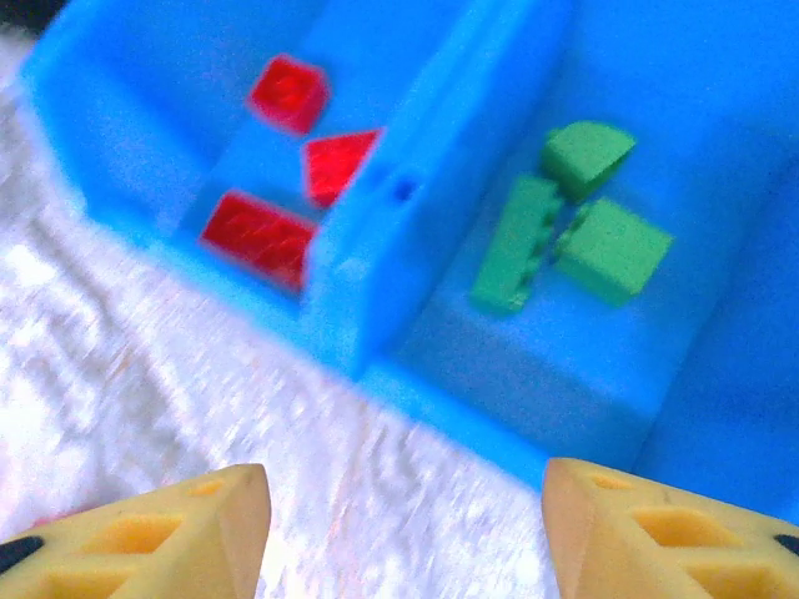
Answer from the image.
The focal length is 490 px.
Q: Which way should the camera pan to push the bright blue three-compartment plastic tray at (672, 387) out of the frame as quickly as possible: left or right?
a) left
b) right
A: a
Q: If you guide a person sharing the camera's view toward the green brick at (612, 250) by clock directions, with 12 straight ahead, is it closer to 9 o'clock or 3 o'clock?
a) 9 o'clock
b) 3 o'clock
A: b
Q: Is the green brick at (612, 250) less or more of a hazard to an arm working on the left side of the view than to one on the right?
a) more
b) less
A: b
